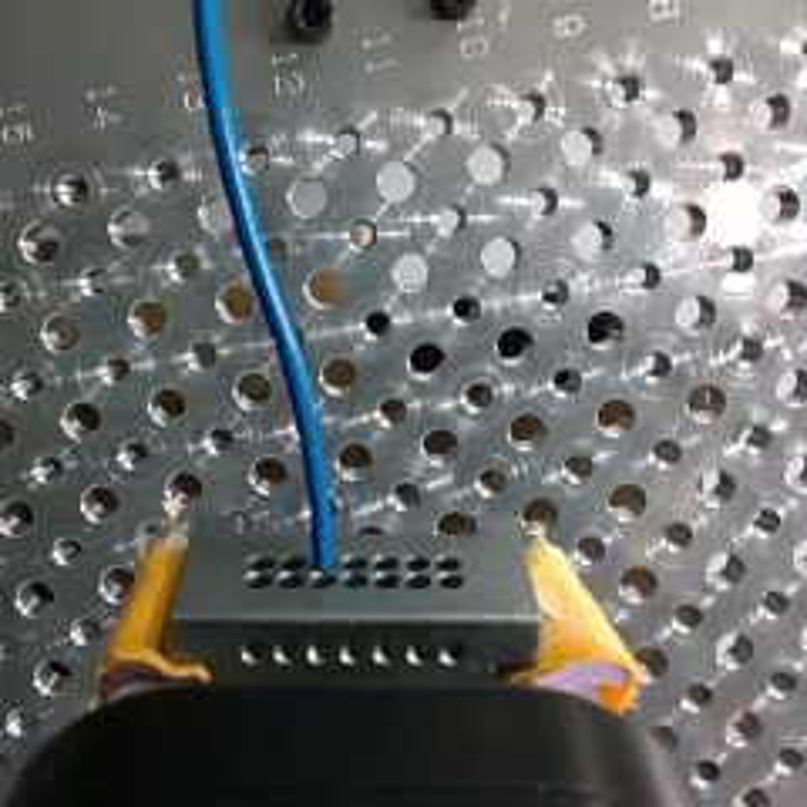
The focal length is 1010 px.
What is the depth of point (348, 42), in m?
0.21
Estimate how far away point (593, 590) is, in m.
0.24
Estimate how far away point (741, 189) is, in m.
0.22
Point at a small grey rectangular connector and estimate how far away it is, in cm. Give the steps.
Pixel: (421, 610)
Endpoints: (177, 599), (539, 620)
Span in pixels = sqrt((539 - 177)^2 + (620 - 599)^2) = 363 px
Physical span ≈ 4.0 cm
Distance = focal length * physical span / span in pixels = 1010 * 4.0 / 363 = 11.1 cm
